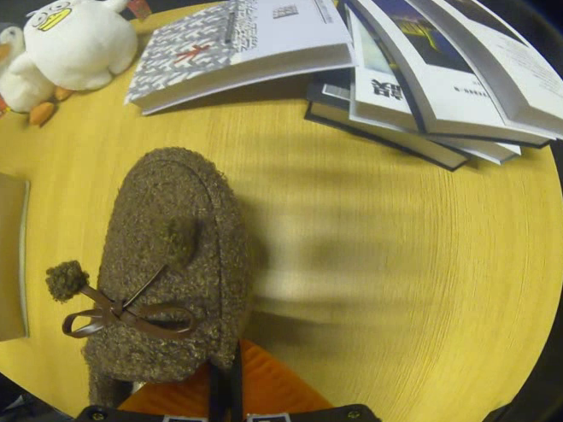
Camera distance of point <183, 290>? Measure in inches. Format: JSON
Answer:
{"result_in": 4.3}
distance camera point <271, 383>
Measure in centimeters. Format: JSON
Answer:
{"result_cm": 8.8}
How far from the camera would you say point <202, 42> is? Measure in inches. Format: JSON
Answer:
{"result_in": 9.7}
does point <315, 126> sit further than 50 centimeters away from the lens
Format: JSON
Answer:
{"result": false}
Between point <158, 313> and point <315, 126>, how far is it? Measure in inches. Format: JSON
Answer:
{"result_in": 9.1}
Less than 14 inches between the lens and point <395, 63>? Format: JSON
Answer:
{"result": true}
